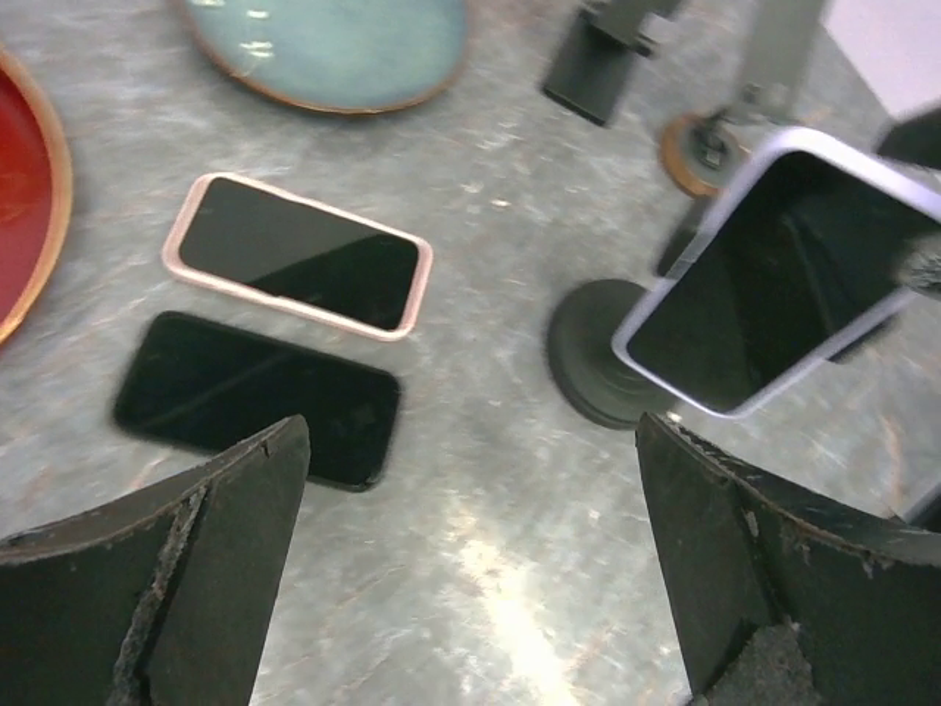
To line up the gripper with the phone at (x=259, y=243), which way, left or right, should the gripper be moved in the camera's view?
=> left
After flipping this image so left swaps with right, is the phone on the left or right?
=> right
